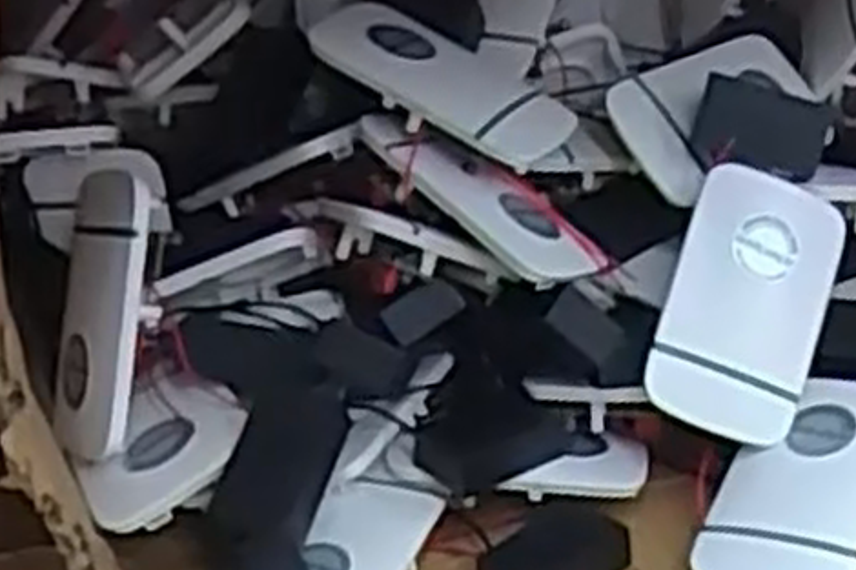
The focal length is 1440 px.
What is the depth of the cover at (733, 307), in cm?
52.2
